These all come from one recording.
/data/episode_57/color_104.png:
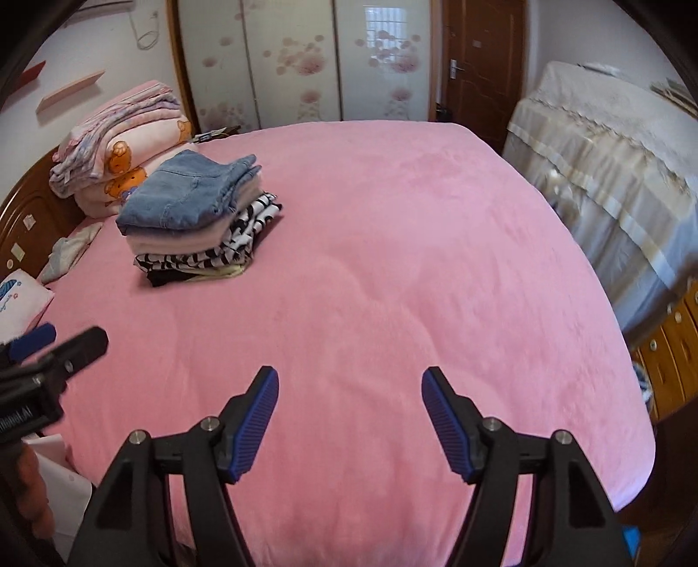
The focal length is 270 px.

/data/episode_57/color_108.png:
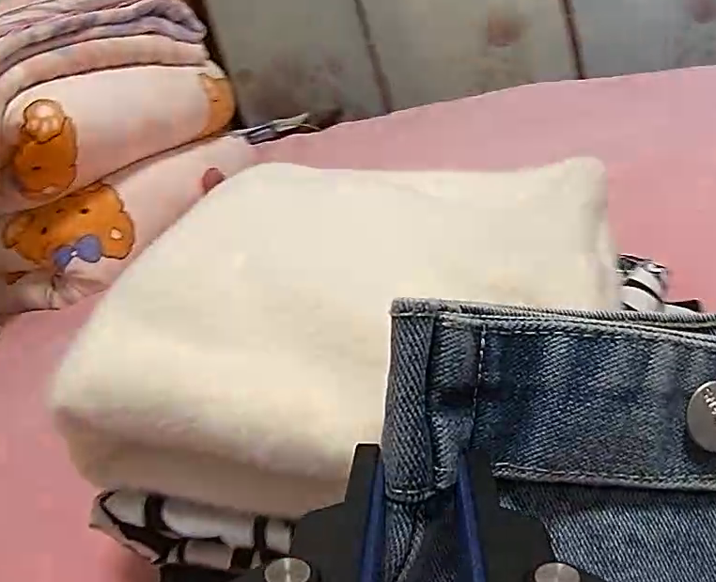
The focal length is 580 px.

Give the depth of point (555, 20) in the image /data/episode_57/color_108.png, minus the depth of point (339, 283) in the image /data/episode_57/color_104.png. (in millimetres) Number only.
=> 1243
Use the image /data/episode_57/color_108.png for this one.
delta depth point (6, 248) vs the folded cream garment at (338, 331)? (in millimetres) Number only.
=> 632
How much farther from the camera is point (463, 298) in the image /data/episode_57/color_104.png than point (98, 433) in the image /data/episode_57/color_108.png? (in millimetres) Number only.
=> 159
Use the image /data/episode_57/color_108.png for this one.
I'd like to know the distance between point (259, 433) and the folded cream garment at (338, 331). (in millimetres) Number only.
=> 63
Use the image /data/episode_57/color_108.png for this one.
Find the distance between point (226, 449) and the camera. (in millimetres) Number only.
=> 239
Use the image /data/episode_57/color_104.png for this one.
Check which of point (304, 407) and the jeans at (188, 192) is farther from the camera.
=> jeans at (188, 192)
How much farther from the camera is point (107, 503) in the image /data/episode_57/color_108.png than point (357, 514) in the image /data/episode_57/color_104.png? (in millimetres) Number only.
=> 54
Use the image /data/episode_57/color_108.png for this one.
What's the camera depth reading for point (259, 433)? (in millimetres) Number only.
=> 240
